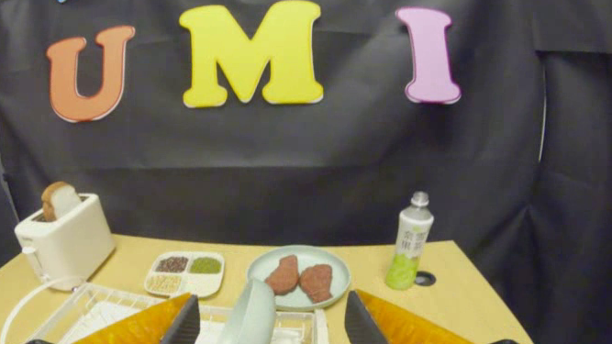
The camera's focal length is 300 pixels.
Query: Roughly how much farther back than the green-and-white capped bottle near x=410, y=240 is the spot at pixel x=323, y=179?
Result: 11.2in
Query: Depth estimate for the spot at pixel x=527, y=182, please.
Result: 30.5in
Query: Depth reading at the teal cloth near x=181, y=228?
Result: The camera can't see the teal cloth from here.
